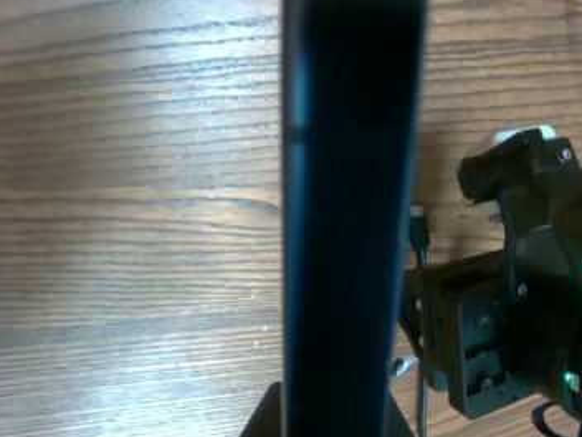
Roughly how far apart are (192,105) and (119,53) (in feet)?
0.137

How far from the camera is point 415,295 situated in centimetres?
29.9

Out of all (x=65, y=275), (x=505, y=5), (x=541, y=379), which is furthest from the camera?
(x=505, y=5)

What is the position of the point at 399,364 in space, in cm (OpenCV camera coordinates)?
(7.3, 9.9, 36.1)

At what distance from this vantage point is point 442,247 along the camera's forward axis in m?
0.354

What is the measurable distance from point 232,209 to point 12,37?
13.2 centimetres

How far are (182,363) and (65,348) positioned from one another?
64mm

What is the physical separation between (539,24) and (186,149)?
238mm

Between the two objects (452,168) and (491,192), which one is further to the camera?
(452,168)

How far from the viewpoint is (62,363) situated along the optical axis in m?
0.287

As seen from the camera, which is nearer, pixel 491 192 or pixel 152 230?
pixel 491 192

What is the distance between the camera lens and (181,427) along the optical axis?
319mm

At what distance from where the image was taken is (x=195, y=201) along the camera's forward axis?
29.0 centimetres

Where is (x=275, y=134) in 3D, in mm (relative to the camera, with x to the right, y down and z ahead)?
(-8, -46, 297)

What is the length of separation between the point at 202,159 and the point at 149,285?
74 millimetres

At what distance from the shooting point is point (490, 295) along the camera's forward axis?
0.240 metres

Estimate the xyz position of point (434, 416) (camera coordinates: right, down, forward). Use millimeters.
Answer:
(104, 144, 386)

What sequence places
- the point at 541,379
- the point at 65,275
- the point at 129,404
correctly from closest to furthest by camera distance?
the point at 541,379
the point at 65,275
the point at 129,404

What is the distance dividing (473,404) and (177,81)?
0.212 m

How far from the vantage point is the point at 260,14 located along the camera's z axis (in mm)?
279

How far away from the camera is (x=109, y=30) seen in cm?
25.7

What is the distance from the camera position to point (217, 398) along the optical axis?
1.060 ft

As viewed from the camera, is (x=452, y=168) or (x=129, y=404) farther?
(x=452, y=168)
